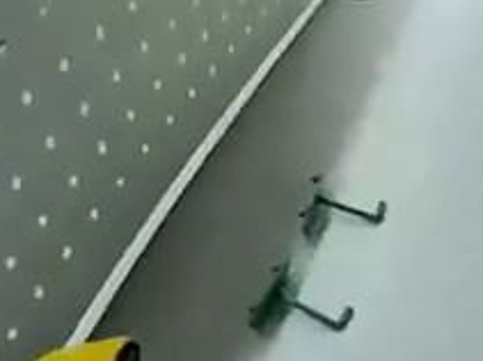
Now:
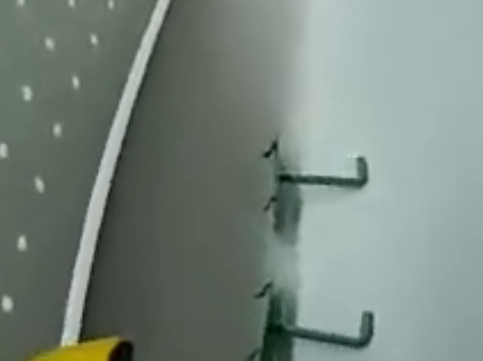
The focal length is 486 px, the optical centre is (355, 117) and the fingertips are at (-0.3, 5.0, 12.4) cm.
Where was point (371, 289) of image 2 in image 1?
[361, 291]
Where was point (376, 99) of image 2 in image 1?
[412, 162]
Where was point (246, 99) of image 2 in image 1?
[310, 141]
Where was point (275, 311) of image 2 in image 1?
[282, 282]
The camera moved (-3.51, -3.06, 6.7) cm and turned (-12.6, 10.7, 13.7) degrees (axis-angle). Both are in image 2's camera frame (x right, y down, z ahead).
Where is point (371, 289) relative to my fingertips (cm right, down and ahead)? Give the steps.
Match in image 1: (361, 291)
Lens distortion: small
Without the rotation = (361, 291) rotated by (12.6, -10.7, -13.7) degrees = (299, 184)
Disparity in y = 184 - 289 = -105 px
Pixels from centre = 184 - 117 = 67 px
Depth = (focal length · move down - pixels from centre · move ahead) / disparity = (486 · (-3.06) - 67 · 6.7) / (-105) = (-1487.16 - 448.9) / (-105) = -1936.06 / (-105) = 18.4 cm
Right of the camera ≈ 0.7 cm
Down from the camera ≈ 6.8 cm
From the fingertips = (right, down, depth) - fingertips = (0.7, 6.8, 18.4) - (-0.3, 5.0, 12.4) = (1.0, 1.8, 6.0) cm
If I closed now, would that point be between the fingertips? no
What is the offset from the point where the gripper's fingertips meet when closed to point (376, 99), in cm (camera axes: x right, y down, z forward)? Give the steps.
Match in image 1: (412, 162)
Lens distortion: small
Without the rotation = (412, 162) rotated by (12.6, -10.7, -13.7) degrees = (318, 51)
Disparity in x = 318 - 376 = -58 px
Pixels from centre = 318 - 355 = -37 px
Depth = (focal length · move right - pixels from centre · move ahead) / disparity = (486 · (-3.51) - (-37) · 6.7) / (-58) = (-1705.86 - (-247.9)) / (-58) = -1457.96 / (-58) = 25.1 cm
Right of the camera = (x - centre x) · depth / focal length = (376 - 355) · 25.1 / 486 = 1.1 cm
Down from the camera = (y - centre y) · depth / focal length = (99 - 117) · 25.1 / 486 = -0.9 cm
From the fingertips = (right, down, depth) - fingertips = (1.1, -0.9, 25.1) - (-0.3, 5.0, 12.4) = (1.4, -5.9, 12.7) cm
If I closed now, would that point be between the fingertips? no
